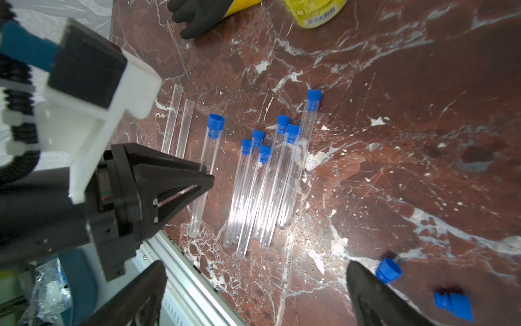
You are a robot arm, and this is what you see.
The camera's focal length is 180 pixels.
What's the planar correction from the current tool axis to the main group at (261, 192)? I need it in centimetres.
Right: 0.9 cm / down: 5.7 cm
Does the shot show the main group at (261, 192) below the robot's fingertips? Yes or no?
No
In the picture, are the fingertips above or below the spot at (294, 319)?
Above
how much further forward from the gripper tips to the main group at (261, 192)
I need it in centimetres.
Around 14.7 cm
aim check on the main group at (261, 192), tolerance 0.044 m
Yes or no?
No
